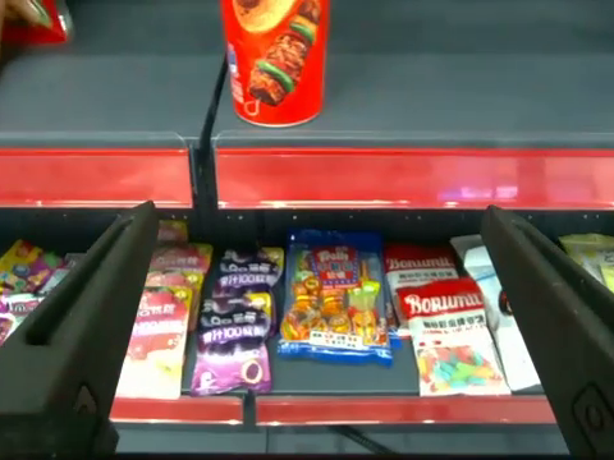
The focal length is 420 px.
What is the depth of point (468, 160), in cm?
27.3
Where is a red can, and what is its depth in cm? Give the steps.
Pixel: (271, 58)
Edges: (229, 63), (324, 63)
Apparent span = 324 - 229 = 95 px
Actual span: about 6.1 cm
Distance from the camera = focal length * actual span / apparent span = 420 * 6.1 / 95 = 27.0 cm
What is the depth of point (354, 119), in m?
0.292
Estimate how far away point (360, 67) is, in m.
0.354
